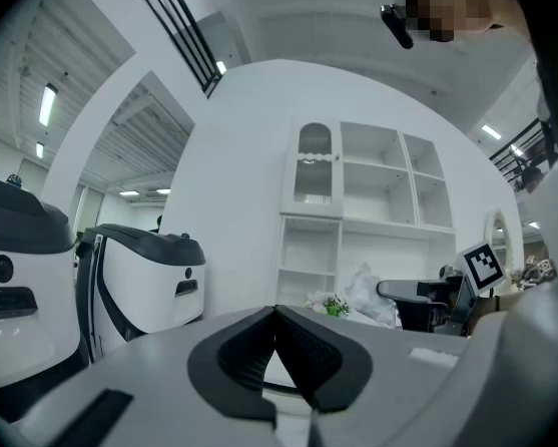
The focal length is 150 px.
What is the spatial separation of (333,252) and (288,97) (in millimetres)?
1531

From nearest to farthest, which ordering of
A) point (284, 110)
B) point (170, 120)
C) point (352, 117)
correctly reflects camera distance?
point (352, 117) → point (284, 110) → point (170, 120)

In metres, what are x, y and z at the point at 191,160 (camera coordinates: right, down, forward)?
(-0.849, -0.620, 1.301)

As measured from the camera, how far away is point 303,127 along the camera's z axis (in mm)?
836

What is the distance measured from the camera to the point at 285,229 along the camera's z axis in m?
0.736

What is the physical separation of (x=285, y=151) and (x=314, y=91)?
0.870 metres

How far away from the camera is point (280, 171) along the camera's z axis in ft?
3.515

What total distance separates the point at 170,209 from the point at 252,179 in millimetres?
824

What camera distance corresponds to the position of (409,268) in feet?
2.548

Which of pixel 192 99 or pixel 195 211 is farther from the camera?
pixel 192 99

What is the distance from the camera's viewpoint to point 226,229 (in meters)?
1.042

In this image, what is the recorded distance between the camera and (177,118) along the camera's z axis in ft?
4.421

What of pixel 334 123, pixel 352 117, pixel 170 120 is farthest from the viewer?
pixel 170 120

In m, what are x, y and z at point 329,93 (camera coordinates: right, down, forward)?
(0.506, -1.305, 1.217)

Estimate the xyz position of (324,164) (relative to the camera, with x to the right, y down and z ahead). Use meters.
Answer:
(0.236, -0.307, 0.749)

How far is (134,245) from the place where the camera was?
0.450 m

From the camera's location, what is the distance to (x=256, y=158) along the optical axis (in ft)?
3.743

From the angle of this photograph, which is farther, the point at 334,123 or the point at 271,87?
the point at 271,87

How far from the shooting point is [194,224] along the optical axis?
110.9 cm

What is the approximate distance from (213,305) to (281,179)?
100.3 centimetres

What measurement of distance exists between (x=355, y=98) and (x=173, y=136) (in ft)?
8.340

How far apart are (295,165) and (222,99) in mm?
1613

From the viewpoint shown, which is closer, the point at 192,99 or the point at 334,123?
the point at 334,123
